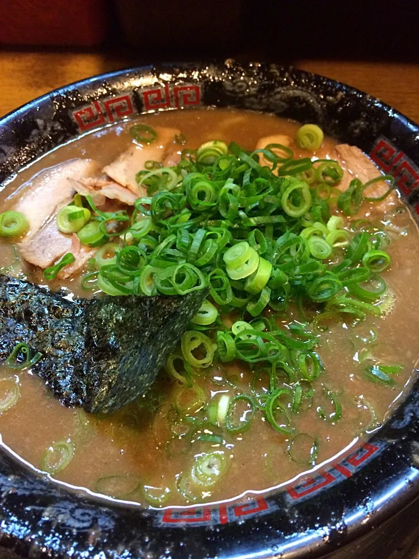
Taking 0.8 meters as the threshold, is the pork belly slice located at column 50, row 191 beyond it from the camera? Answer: No.
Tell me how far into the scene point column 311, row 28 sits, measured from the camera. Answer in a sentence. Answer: It's roughly 0.469 meters from the lens.
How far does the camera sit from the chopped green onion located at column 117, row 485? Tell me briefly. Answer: Maybe 0.280 meters.
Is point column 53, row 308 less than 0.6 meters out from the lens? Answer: Yes.
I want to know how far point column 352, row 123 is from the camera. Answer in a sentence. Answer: I'd say 0.381 meters.
